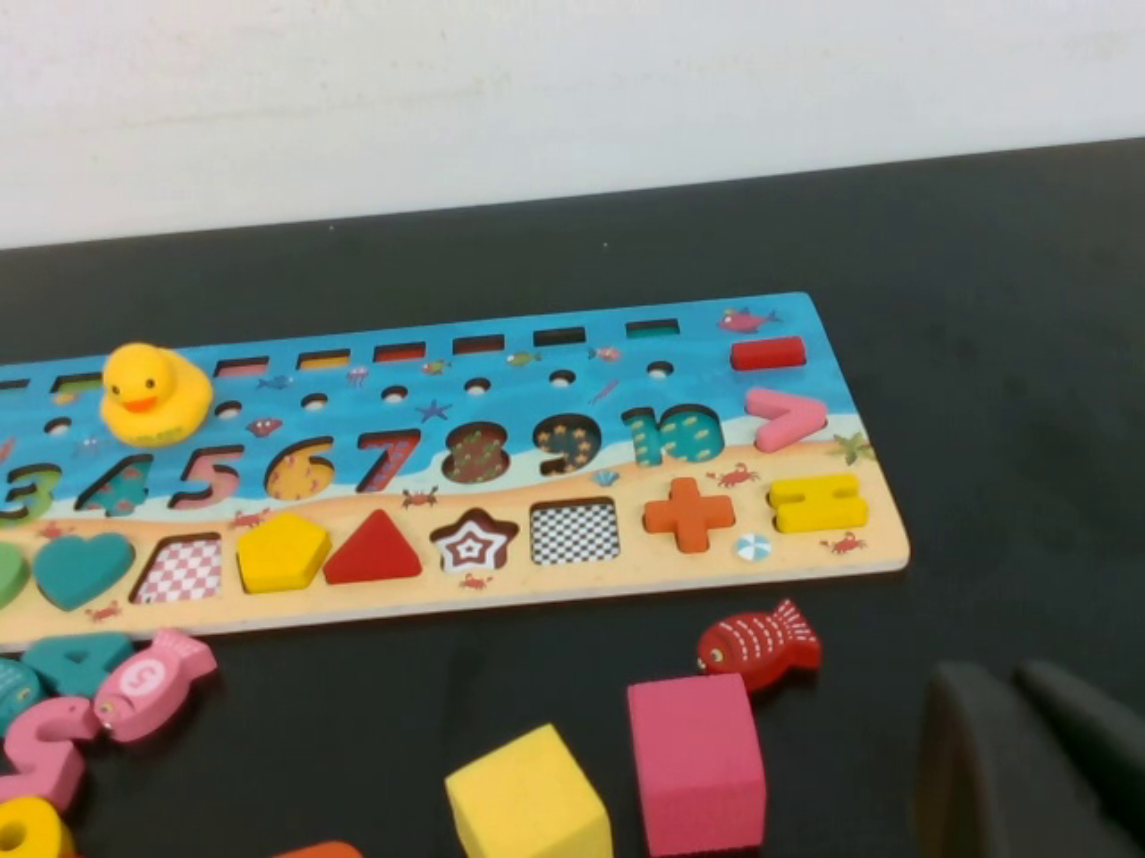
<question>If the gripper is at the image centre, which way, right or left, must it move in the image to reach the red fish?</question>
<answer>Right.</answer>
<question>If you pull the red fish toward the centre of the photo, on which side of it are you, left or right?</question>
<answer>Left.</answer>
